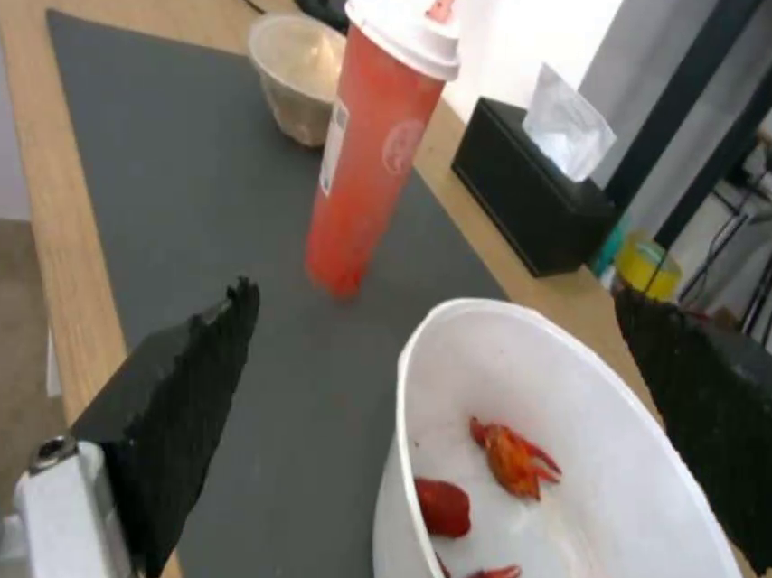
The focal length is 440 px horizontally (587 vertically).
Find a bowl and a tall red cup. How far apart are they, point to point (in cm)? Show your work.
Bowl: at (294, 51), depth ≈ 56.0 cm
Tall red cup: at (390, 88), depth ≈ 30.0 cm
Difference in the image plane ≈ 18.5 cm
Depth difference = 56.0 - 30.0 = 26.0 cm
Total distance = √(difference in the image plane² + depth difference²) = √(18.5² + 26.0²) = 31.9 cm
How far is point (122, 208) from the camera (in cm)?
35.5
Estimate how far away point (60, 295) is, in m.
0.287
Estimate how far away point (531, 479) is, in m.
0.347
